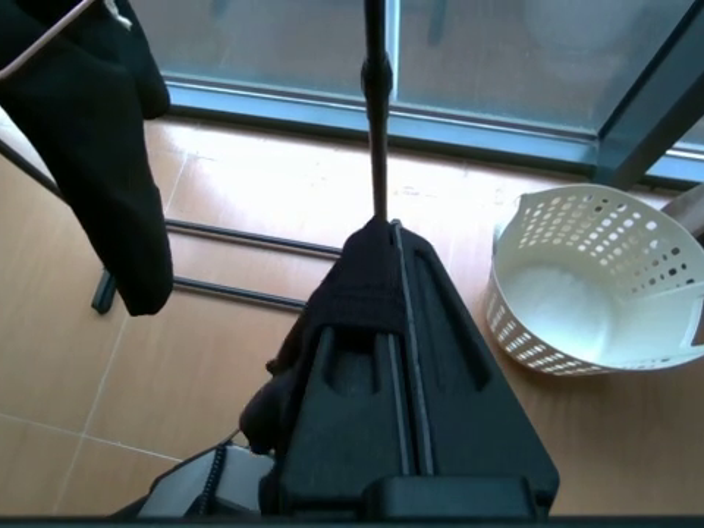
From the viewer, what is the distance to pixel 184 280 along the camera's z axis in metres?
1.288

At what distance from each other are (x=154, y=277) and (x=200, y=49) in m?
0.955

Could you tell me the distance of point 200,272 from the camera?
51.28 inches

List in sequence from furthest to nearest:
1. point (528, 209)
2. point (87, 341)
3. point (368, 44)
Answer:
point (87, 341), point (528, 209), point (368, 44)

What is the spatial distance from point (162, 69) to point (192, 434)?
104.5 cm

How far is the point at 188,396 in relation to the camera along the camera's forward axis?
119.5cm

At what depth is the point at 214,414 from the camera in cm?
117.8

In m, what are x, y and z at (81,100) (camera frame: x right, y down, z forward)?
(-0.258, -0.156, 0.450)

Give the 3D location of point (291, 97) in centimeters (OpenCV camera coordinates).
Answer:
(-17.5, -48.4, 137.8)

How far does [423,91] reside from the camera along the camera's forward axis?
4.135ft

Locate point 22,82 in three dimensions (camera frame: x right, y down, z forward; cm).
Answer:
(-28.5, -15.7, 40.7)

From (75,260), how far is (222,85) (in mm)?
656

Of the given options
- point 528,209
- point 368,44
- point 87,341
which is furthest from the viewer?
point 87,341

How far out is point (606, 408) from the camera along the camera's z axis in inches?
44.85

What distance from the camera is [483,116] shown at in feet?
4.266

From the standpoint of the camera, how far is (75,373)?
1.224 m

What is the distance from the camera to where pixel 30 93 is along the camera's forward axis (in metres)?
0.412

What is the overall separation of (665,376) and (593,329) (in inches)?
8.19

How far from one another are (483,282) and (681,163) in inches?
24.42

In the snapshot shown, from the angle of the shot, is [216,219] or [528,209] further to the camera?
[216,219]

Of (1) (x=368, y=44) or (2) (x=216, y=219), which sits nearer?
(1) (x=368, y=44)

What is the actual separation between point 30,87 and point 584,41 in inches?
41.00

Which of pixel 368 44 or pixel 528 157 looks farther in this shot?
pixel 528 157
